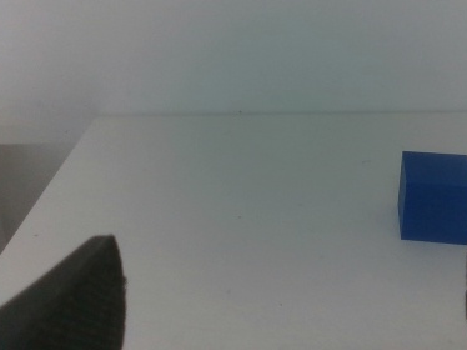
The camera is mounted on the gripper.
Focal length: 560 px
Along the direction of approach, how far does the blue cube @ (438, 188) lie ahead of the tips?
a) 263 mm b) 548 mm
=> a
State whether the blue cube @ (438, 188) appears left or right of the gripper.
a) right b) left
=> a
